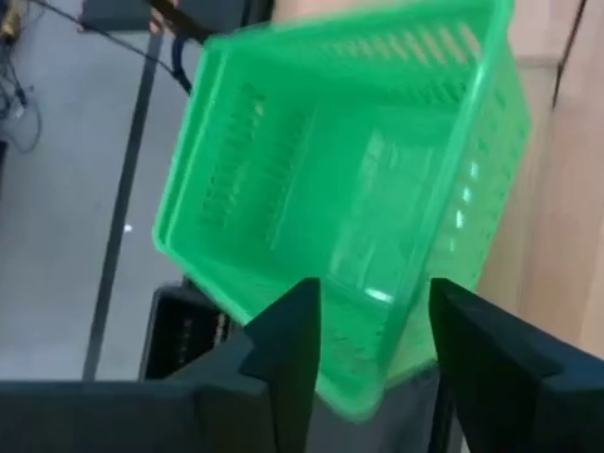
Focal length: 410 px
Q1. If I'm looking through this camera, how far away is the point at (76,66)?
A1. I'd estimate 179.9 cm.

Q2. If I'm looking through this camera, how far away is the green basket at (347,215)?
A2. Around 22.2 cm.

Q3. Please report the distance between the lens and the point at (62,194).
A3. Roughly 175.3 cm from the viewpoint.

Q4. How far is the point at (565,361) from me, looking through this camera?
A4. The depth is 5.9 cm.

